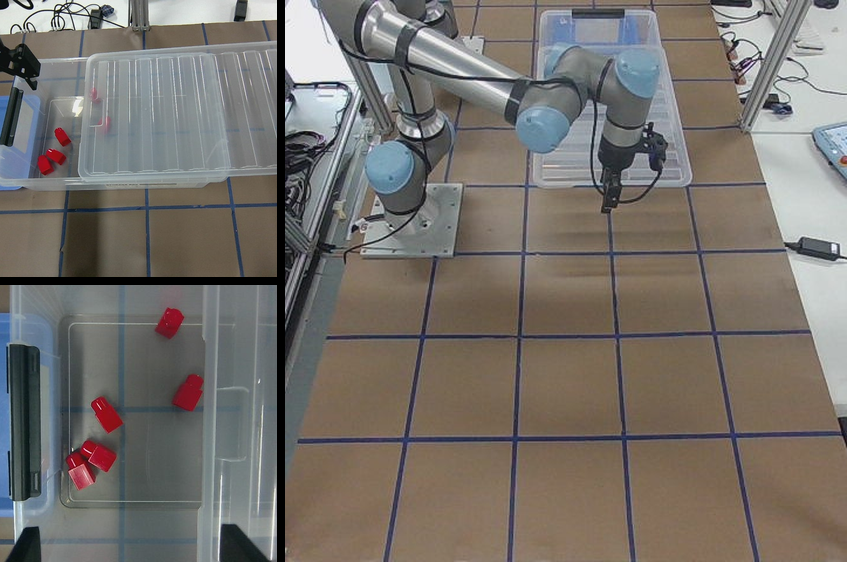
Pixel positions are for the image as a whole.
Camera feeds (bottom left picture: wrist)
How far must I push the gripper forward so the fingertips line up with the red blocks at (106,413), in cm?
31.2cm
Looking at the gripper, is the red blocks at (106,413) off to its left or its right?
left
